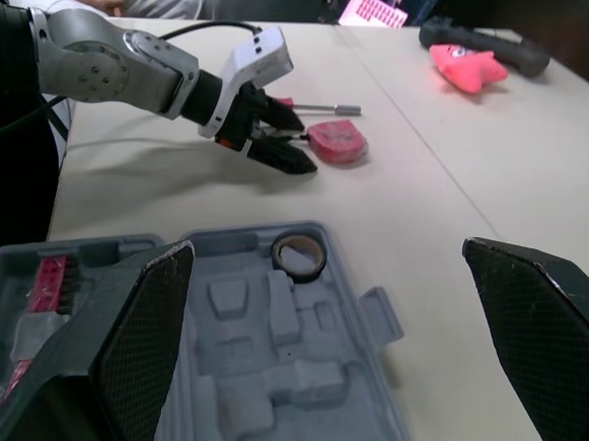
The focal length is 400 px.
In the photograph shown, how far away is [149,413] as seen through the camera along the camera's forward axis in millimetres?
72

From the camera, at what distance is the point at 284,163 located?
39.3cm

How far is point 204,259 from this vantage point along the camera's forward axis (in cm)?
31.3

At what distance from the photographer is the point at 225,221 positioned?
0.348 meters

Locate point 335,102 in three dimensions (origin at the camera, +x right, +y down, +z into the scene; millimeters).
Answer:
(52, -153, 516)

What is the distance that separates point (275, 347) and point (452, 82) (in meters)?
0.492

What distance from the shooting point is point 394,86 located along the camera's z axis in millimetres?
569

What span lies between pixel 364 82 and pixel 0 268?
1.573 ft

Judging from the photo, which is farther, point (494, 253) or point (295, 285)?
point (295, 285)

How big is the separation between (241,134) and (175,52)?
8.9cm

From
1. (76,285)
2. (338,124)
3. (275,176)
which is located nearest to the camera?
(76,285)

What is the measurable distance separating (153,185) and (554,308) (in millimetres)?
352

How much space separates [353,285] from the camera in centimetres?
31.7

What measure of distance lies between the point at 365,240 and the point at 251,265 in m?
0.106

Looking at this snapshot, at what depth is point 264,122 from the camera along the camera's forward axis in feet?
1.378

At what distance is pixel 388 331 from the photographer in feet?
0.853

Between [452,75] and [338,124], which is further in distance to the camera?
[452,75]

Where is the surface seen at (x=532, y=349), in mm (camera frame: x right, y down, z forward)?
(45, 24, 74)

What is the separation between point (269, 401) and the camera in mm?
240

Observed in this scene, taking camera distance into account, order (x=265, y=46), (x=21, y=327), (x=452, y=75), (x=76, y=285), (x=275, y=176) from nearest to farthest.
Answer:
(x=21, y=327) < (x=76, y=285) < (x=265, y=46) < (x=275, y=176) < (x=452, y=75)

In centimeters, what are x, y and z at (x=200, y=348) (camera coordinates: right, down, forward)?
(-6.2, 8.4, 25.9)

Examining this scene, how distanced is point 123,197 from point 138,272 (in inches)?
12.13

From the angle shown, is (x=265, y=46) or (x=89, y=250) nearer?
(x=89, y=250)
